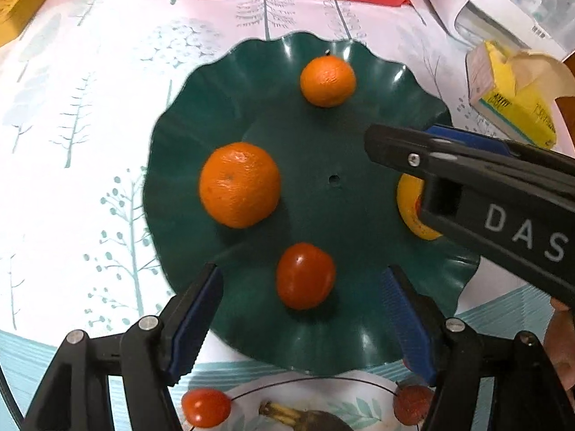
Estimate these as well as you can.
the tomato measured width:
3.3 centimetres
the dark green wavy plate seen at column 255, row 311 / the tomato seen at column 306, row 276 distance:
3.6 centimetres
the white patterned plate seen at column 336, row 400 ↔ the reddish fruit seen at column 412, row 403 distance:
5.3 centimetres
